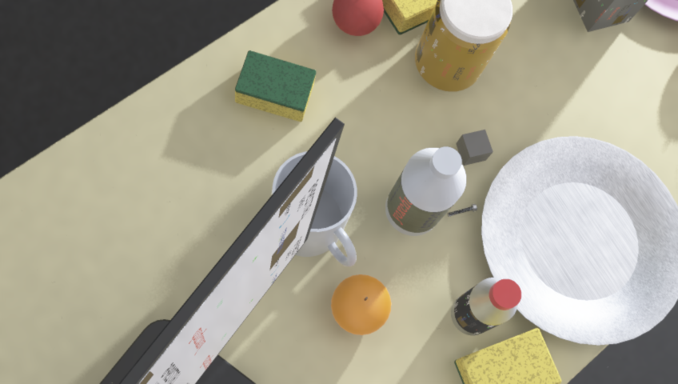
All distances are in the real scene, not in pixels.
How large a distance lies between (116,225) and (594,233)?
56.7cm

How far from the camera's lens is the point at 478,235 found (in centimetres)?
95.6

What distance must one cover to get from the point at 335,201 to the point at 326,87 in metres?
0.149

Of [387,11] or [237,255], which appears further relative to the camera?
[387,11]

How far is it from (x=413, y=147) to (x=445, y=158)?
0.184 metres

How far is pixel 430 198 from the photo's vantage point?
828 mm

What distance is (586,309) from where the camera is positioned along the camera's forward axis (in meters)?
0.936

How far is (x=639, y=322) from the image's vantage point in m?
0.927

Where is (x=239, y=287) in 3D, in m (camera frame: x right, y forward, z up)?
(-0.074, 0.597, -0.071)

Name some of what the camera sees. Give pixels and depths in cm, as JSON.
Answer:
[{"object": "plate", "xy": [584, 239], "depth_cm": 96.6}, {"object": "jar", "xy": [461, 41], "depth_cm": 89.6}]

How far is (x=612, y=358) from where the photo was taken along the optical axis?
1781 mm

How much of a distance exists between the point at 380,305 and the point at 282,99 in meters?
0.268

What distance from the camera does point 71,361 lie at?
0.857 metres

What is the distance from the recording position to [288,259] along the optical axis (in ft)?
2.568

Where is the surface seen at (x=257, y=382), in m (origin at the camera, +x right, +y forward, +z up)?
(-0.090, 0.873, -0.208)

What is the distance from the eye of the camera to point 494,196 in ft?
3.125

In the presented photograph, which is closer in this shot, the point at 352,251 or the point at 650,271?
the point at 352,251
